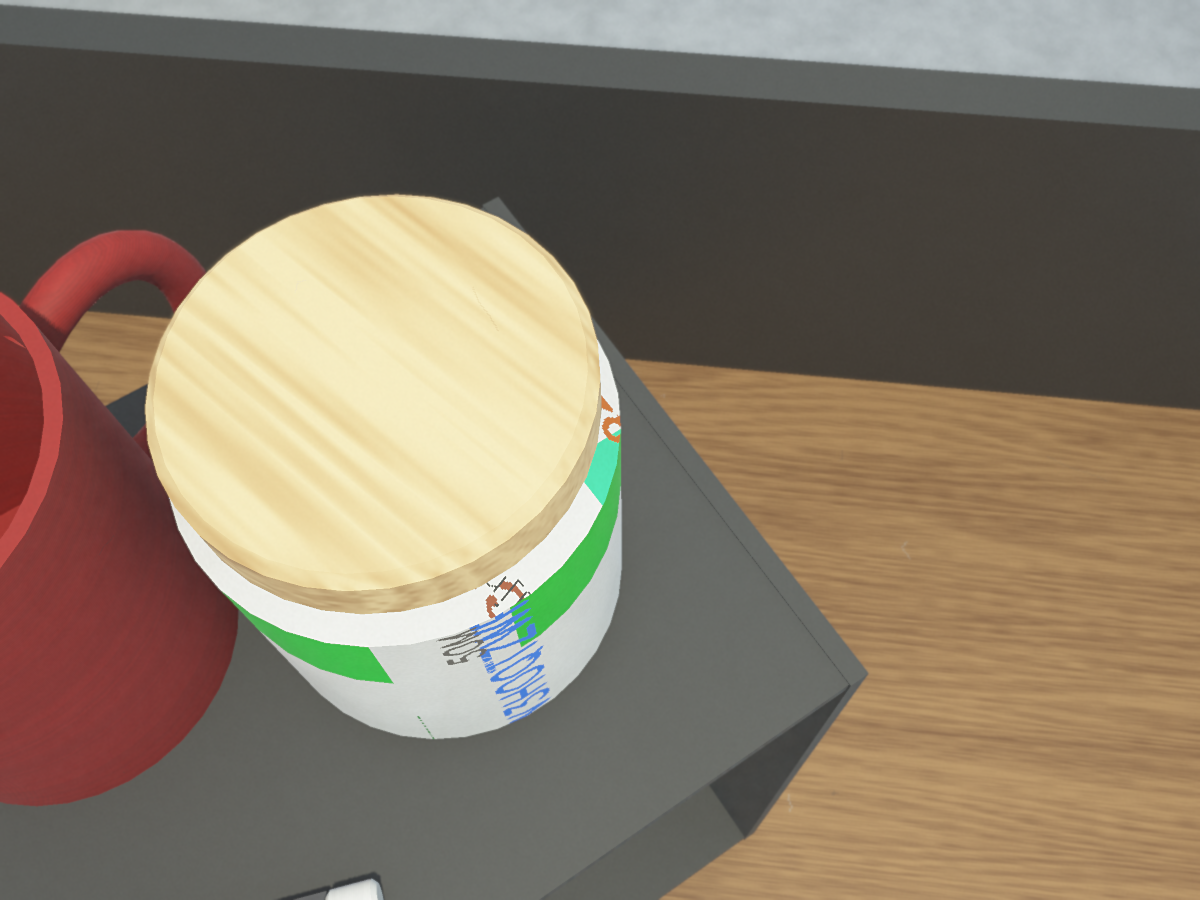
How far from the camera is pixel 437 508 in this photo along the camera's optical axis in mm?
173

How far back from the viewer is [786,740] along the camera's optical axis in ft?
1.085

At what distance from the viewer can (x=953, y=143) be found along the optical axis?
42.2cm

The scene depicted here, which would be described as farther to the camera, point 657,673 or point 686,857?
point 686,857

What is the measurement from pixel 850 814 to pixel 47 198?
1.476 ft

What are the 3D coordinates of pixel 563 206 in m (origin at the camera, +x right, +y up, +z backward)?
(-0.015, 0.103, -0.481)

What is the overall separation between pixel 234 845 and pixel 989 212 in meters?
0.362

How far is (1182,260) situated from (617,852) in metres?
0.337

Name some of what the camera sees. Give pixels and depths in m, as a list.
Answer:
- mug (93, 553): 0.194 m

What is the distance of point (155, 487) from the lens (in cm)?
22.4

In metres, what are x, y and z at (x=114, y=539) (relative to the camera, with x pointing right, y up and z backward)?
(-0.085, -0.016, -0.201)

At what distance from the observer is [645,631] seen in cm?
26.2

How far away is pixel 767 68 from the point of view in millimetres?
419

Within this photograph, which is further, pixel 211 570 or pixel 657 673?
pixel 657 673

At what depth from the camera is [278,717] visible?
0.835ft

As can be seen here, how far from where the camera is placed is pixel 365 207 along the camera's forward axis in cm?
19.8

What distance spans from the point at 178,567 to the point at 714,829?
0.315 meters
